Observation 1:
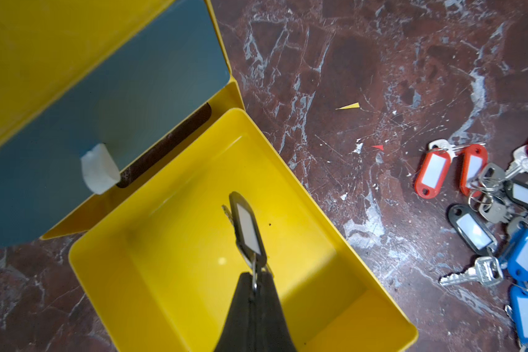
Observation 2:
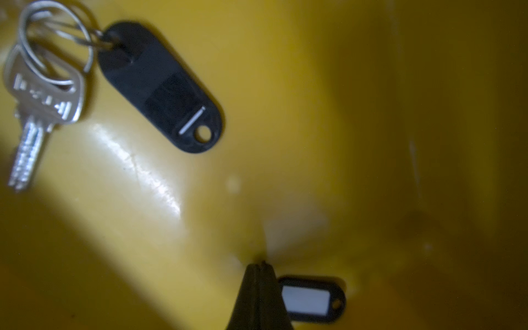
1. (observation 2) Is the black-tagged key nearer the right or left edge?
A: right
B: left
B: left
